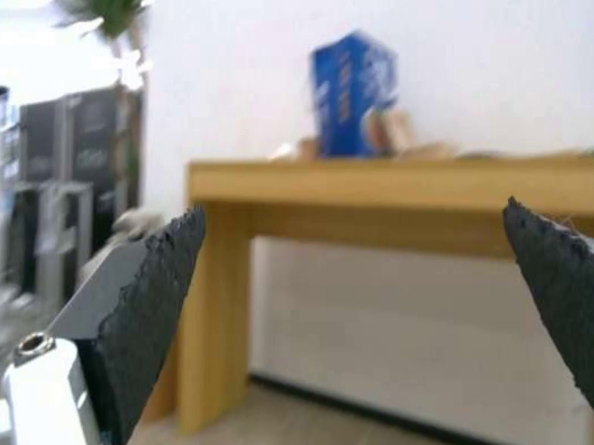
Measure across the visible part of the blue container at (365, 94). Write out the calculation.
Real size ≈ 29.2 cm
Opposite edges: (314, 94), (396, 94)
Apparent size = 396 - 314 = 82 px
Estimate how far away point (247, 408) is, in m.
1.575
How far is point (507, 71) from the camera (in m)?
1.331
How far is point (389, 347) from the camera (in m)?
1.541
